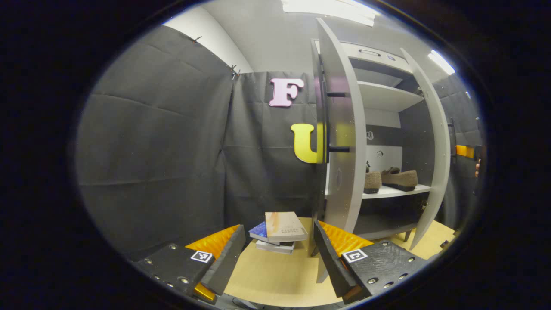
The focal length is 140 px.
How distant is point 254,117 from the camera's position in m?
1.05

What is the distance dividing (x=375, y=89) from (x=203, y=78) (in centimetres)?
107.8

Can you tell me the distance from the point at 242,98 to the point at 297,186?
0.95 meters

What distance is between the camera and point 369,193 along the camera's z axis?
1.275ft

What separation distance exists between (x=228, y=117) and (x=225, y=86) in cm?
34.2

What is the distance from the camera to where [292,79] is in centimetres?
107.2

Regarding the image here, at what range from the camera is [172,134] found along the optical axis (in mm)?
598

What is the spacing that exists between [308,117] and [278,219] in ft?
2.86

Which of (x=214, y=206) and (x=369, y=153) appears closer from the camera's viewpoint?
(x=369, y=153)

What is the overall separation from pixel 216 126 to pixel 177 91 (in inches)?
18.00

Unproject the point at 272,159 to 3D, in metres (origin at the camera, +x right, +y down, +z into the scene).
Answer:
(-0.028, 0.027, 1.036)

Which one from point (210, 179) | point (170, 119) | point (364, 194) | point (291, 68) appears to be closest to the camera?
point (364, 194)

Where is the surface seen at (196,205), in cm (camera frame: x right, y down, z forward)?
(-52.6, 37.0, 75.0)

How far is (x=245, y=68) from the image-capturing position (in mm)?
2207

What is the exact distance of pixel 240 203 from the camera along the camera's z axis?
1032 mm

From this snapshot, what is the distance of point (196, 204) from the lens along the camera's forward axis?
75.0 cm

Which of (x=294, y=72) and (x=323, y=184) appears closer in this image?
(x=323, y=184)

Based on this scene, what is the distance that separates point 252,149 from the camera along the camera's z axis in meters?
1.04

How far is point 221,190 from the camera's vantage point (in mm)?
1002

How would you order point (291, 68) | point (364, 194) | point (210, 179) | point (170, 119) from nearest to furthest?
point (364, 194), point (170, 119), point (210, 179), point (291, 68)

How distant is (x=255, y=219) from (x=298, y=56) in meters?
3.17

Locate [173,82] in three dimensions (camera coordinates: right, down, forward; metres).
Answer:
(-0.602, -0.494, 0.524)

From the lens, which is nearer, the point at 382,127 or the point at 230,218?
the point at 382,127
